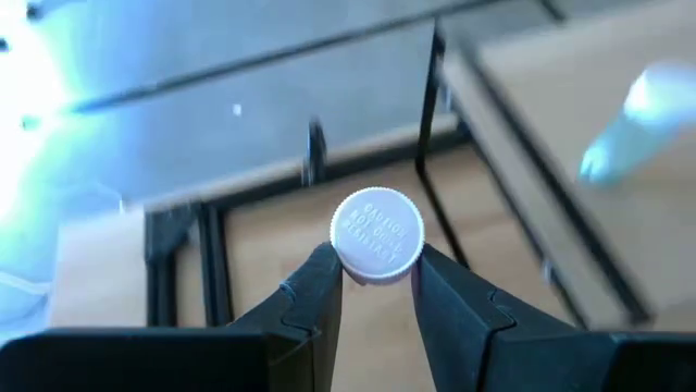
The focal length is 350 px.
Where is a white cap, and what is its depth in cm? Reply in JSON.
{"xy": [376, 235], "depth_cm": 10.1}
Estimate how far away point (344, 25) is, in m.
1.848
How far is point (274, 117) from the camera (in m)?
1.619
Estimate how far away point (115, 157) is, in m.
1.612
